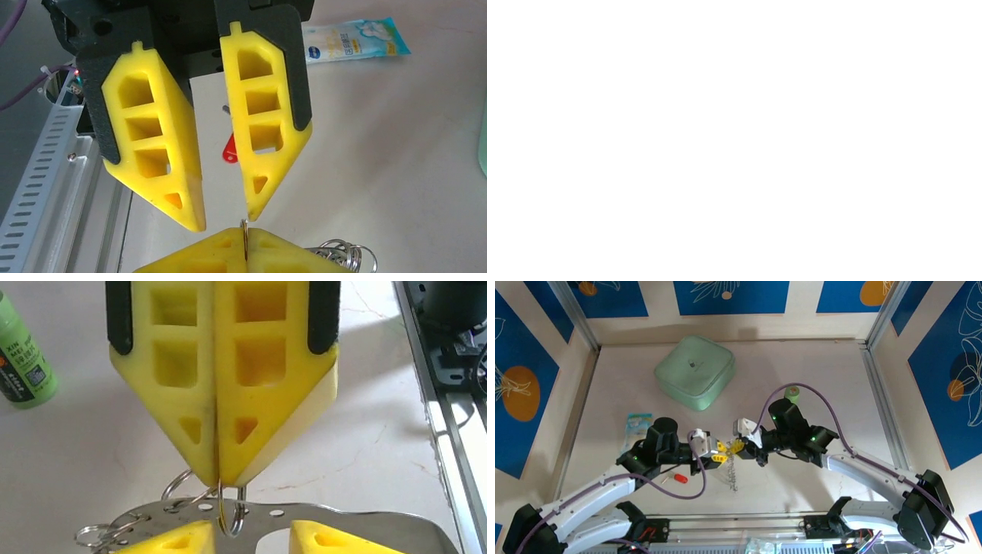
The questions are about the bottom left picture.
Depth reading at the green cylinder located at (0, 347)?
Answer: around 0.344 meters
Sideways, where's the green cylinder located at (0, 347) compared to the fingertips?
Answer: left by 0.213 meters
